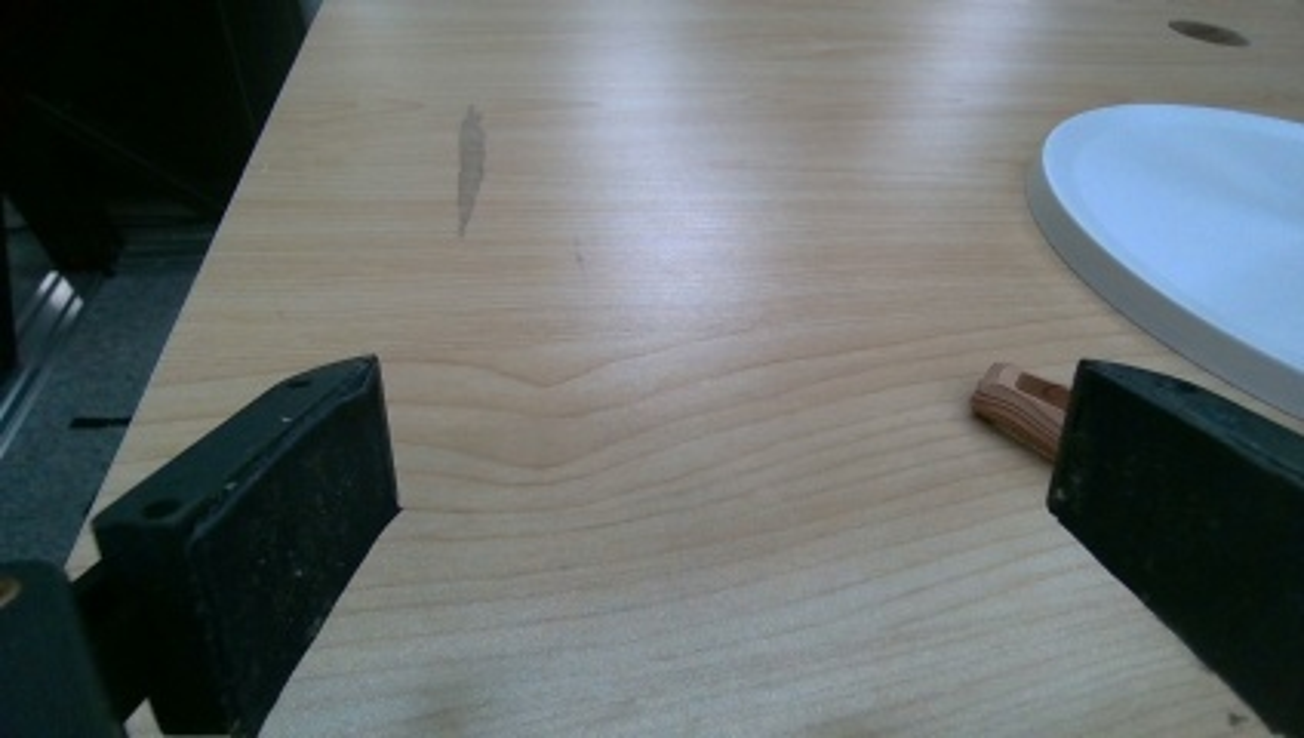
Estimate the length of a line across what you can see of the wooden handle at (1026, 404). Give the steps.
Real size ≈ 1.5 cm
Endpoints: (1009, 432), (1042, 380)
Size in the image = √((1042 - 1009)² + (432 - 380)²) = 62 px
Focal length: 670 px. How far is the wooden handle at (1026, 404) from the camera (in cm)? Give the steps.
Depth = focal length × real size / size in the image = 670 × 1.5 / 62 = 16.2 cm
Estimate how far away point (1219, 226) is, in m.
0.23
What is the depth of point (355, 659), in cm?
11.5
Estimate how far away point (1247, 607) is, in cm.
6.6
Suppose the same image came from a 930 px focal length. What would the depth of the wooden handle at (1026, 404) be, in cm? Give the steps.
Depth = focal length × real size / size in the image = 930 × 1.5 / 62 = 22.5 cm
